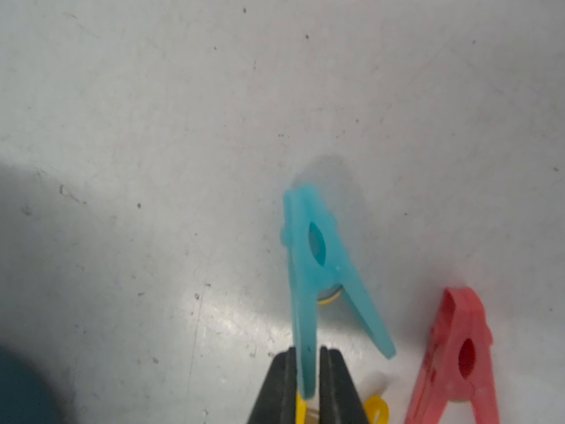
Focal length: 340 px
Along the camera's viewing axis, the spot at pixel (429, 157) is 97 millimeters out.
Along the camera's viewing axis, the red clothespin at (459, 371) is 101 millimeters out.
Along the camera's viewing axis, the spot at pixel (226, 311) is 119 millimeters out.
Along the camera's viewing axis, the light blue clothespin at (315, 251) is 107 millimeters out.
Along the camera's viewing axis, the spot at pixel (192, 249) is 117 millimeters out.
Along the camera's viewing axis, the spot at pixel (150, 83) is 107 millimeters out.
